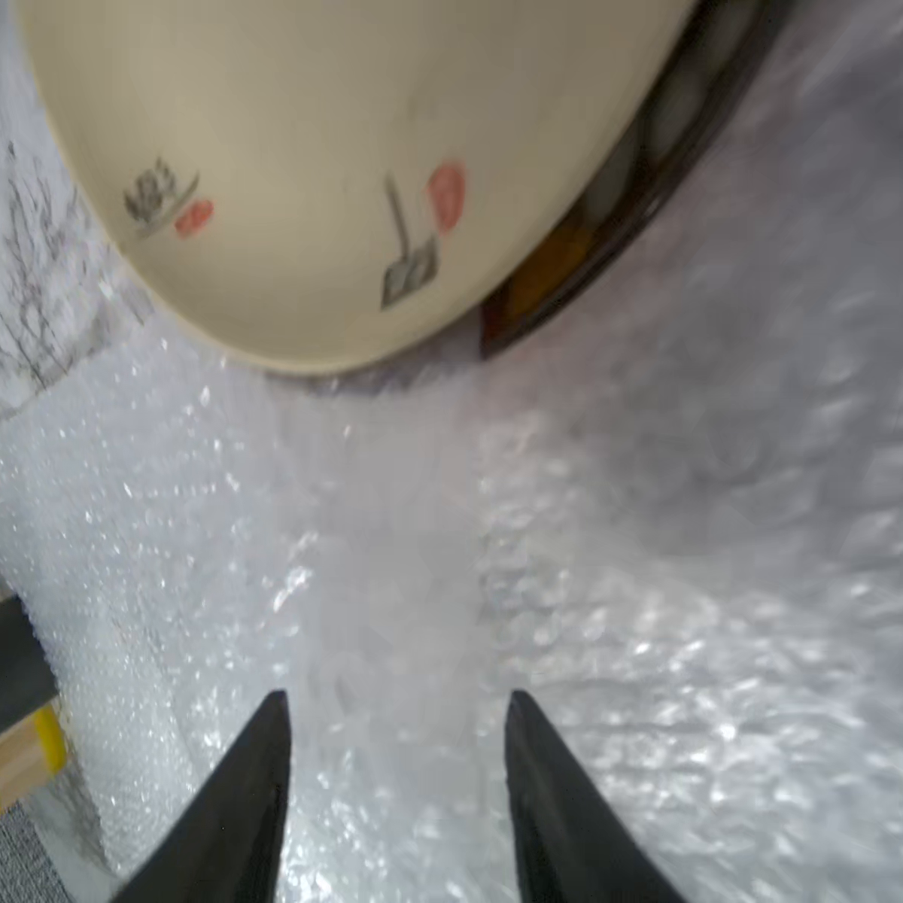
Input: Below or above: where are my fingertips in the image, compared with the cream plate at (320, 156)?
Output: below
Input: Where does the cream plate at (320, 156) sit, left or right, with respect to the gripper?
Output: left
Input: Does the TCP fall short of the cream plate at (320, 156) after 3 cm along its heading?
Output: yes
